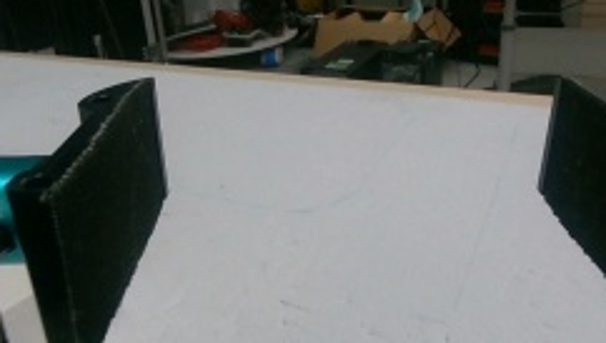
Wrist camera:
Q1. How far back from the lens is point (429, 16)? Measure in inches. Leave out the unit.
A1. 101.9

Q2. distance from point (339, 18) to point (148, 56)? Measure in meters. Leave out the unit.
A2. 0.963

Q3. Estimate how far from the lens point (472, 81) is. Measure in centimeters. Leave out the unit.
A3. 251.8

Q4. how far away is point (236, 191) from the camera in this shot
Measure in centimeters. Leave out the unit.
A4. 31.2

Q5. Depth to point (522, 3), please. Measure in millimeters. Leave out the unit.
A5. 2464

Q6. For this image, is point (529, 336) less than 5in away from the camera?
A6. No

